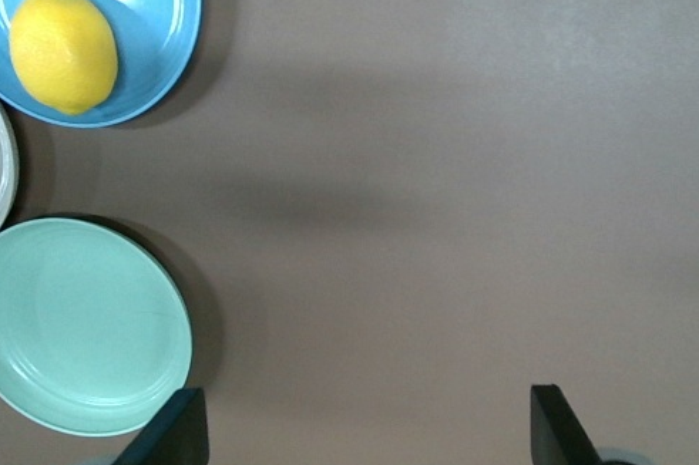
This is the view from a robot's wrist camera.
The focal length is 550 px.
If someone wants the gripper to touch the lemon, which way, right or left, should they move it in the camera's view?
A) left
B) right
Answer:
A) left
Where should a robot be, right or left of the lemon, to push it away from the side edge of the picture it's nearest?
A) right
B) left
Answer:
B) left
